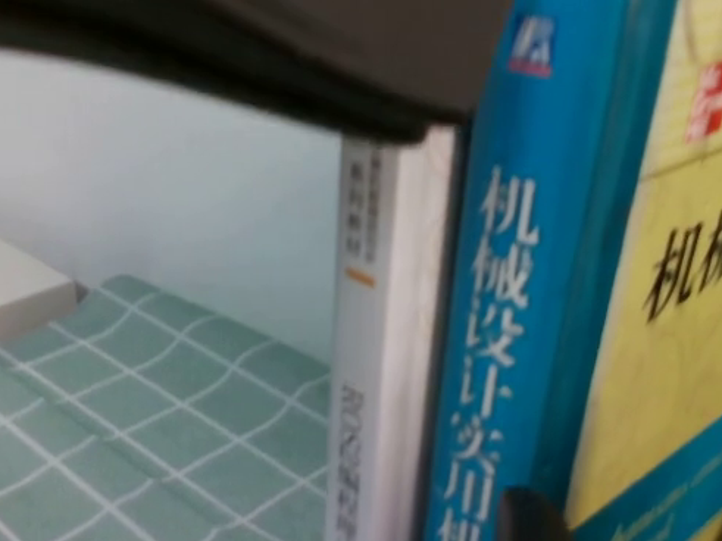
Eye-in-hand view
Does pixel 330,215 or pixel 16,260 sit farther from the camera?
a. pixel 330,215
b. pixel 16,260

b

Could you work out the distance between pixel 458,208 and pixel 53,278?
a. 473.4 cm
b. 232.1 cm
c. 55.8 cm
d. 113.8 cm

c

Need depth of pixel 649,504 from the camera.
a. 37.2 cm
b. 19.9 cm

b

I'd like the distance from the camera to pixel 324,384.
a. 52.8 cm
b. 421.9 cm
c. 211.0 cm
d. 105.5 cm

a

